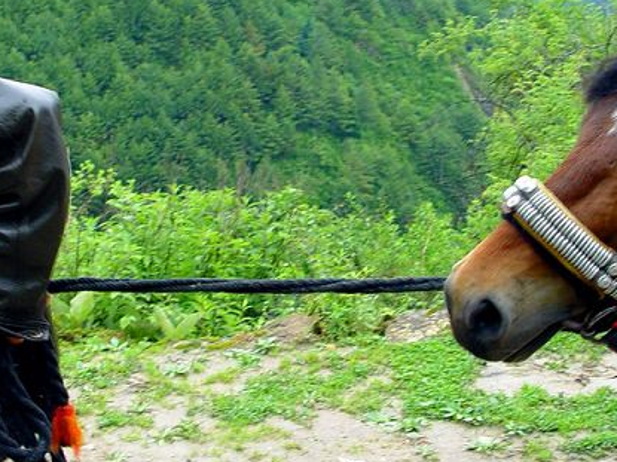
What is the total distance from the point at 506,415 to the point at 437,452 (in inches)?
16.3

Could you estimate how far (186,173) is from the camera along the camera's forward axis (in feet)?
135

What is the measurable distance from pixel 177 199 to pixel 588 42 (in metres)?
14.4

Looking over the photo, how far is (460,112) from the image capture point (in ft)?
163

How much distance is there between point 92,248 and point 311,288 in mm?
3956

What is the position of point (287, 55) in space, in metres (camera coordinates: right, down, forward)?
(-1.05, -8.77, 50.73)

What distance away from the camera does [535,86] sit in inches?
677

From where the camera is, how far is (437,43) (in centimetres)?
2476

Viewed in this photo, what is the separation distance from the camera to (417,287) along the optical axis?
3.07 m

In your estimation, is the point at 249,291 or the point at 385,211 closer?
the point at 249,291

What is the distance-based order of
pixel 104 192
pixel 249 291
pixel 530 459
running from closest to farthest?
pixel 249 291, pixel 530 459, pixel 104 192

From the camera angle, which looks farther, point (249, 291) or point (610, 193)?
point (249, 291)

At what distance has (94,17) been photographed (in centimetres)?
4784

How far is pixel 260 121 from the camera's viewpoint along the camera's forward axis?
47243 millimetres

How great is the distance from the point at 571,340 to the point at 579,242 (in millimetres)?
3245

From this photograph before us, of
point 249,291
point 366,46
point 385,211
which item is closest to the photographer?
point 249,291

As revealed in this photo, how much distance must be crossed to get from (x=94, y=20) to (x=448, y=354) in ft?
148

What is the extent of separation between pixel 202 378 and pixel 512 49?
16.7 metres

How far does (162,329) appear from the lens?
5.79 metres

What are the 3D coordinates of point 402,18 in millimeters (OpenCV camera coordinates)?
(5413, -12329, 59074)

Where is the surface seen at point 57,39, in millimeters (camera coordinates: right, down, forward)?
(-11462, -8747, 45885)

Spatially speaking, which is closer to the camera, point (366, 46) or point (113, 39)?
point (113, 39)

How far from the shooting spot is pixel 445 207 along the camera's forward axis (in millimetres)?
42705
